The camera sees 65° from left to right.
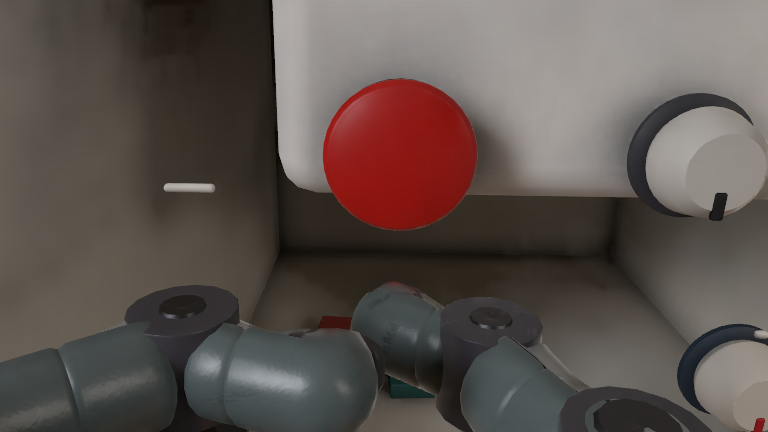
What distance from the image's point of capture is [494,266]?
0.870 meters

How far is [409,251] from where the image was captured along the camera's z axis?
911mm

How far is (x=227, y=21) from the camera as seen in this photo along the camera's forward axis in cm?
58.6

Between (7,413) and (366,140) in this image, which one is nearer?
(7,413)

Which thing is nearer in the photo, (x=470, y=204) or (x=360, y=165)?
(x=360, y=165)

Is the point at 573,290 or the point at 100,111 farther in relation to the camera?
the point at 573,290

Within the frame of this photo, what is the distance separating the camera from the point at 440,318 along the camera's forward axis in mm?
109

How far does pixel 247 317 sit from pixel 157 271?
29.4 centimetres

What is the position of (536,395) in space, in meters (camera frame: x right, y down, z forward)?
(0.022, 0.026, 0.089)

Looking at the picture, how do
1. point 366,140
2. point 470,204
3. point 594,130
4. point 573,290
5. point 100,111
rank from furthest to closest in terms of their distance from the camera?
point 470,204 > point 573,290 > point 100,111 > point 594,130 > point 366,140

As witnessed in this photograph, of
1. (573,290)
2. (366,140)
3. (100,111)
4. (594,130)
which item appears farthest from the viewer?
(573,290)

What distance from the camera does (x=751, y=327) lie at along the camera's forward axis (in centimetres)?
29.5

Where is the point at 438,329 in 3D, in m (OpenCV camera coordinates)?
(0.010, 0.021, 0.109)

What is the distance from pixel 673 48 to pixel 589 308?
534mm

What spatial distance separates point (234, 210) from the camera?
0.626m

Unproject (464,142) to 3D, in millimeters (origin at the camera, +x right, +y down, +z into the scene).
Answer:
(33, -31, 250)

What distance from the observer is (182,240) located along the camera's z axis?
0.463 meters

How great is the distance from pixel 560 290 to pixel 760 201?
29.2 cm

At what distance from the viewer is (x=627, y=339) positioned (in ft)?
2.238

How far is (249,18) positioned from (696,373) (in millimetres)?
576

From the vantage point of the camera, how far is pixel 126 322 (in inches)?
3.31

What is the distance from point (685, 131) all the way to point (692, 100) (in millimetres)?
22

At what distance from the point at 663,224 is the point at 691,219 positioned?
6.7 cm
